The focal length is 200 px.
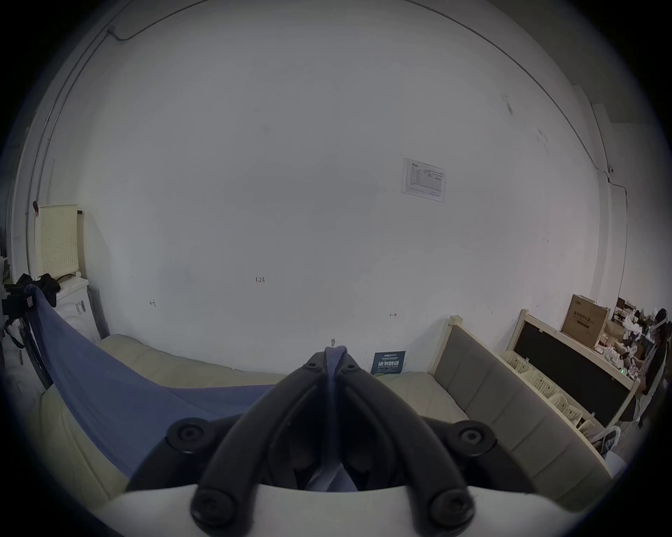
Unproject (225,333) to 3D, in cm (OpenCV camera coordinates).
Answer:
(-52.1, 30.2, 81.5)

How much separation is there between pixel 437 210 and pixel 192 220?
3.577 feet

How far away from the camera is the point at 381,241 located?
0.813 meters

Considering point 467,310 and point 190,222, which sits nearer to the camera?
point 190,222

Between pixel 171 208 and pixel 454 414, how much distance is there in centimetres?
153.7

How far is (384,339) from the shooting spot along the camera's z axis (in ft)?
3.019

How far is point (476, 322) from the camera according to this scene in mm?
989

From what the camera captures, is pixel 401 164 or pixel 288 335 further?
pixel 288 335

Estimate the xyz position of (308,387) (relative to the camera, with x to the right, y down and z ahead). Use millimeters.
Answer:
(-12, 50, 74)

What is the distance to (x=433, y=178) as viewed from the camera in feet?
2.537

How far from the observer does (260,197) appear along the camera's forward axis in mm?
718

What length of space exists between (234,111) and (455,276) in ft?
4.256

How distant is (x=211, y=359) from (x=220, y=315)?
285 millimetres

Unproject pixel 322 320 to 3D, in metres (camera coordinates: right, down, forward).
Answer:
(-0.060, 0.227, 0.858)

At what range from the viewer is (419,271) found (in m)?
0.861

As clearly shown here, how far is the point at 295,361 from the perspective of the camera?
88.7 cm

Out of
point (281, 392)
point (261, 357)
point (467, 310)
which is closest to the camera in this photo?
point (281, 392)

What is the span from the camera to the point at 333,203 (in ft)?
2.484

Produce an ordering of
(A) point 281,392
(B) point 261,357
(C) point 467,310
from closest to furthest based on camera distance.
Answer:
(A) point 281,392, (B) point 261,357, (C) point 467,310

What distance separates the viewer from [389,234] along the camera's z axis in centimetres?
80.9

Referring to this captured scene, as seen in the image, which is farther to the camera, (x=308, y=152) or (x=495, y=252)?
(x=495, y=252)

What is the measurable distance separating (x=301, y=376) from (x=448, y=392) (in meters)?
1.023

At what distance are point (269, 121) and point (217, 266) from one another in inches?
25.73
